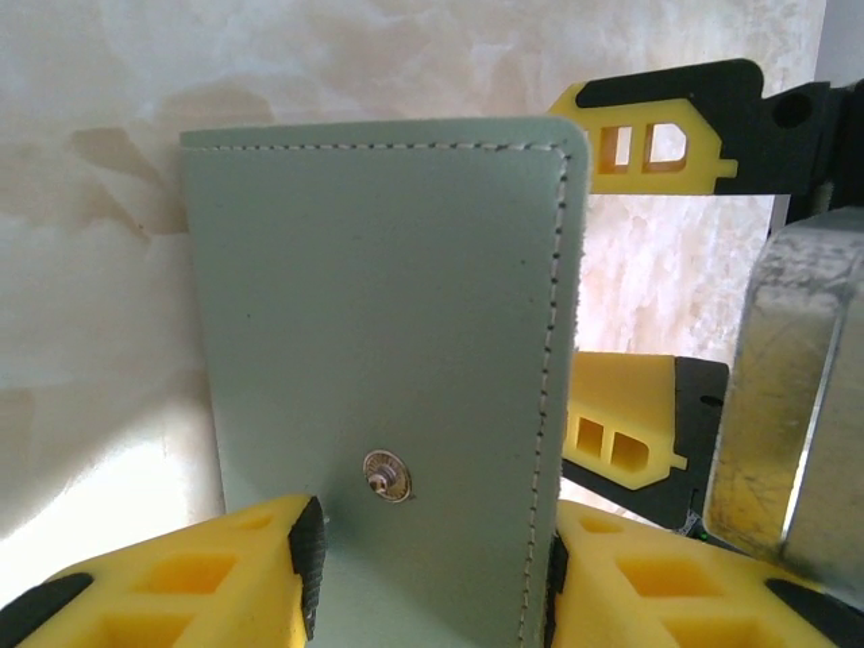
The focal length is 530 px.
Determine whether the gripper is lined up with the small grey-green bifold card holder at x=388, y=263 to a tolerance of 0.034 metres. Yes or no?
No.
